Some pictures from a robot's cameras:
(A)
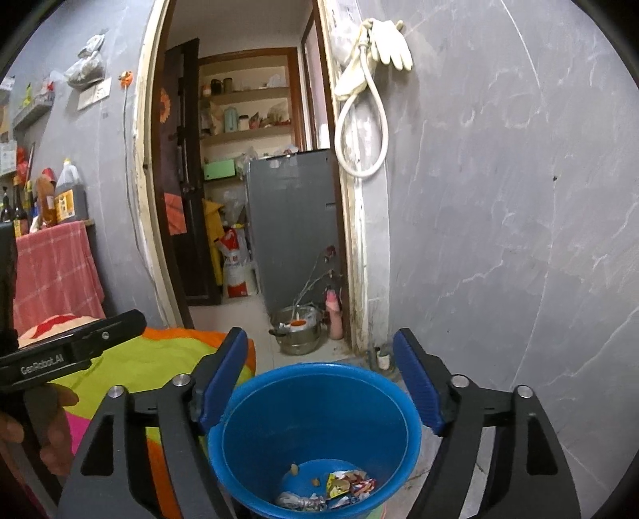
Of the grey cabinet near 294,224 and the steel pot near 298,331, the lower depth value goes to the steel pot.
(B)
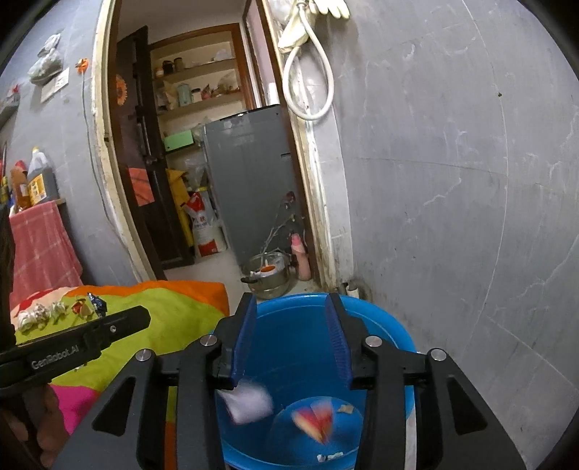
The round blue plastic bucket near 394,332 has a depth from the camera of 0.231 metres.
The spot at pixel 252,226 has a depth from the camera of 1.140 metres.
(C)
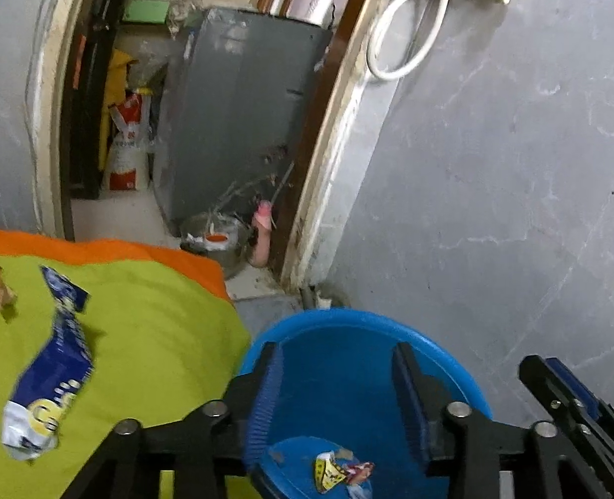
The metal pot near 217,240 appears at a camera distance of 0.954 metres.
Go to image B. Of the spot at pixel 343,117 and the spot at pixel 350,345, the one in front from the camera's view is the spot at pixel 350,345.
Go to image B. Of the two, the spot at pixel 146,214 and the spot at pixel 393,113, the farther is the spot at pixel 146,214.
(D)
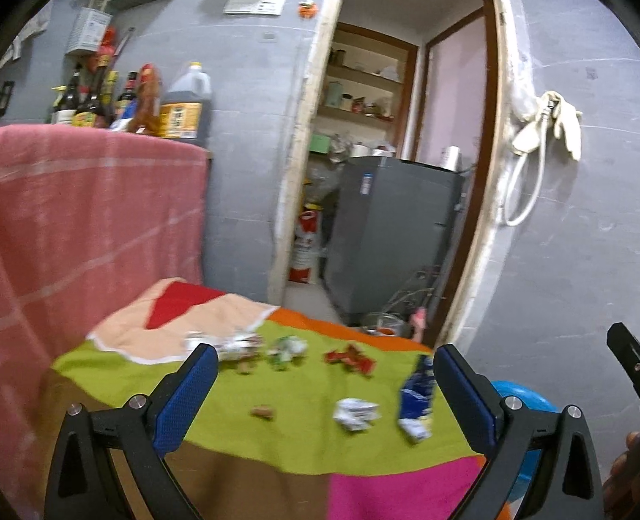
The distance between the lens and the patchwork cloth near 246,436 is 0.179 metres.
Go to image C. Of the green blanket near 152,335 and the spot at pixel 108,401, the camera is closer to the spot at pixel 108,401.
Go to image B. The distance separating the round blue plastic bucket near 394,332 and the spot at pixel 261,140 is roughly 1.037 metres.
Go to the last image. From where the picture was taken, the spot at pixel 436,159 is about 1.446 metres away.
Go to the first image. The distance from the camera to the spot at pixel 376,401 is 0.324 metres.
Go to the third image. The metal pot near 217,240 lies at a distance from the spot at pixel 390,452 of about 0.784 metres.
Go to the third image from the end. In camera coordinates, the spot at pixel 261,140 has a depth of 1.028 metres.
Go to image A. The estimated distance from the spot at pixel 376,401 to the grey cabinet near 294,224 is 0.942 metres.
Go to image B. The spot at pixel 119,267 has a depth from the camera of 0.654 metres.
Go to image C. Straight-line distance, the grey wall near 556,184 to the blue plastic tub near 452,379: 0.403 metres.
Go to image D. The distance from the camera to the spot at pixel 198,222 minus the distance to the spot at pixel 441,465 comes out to 0.396 metres.
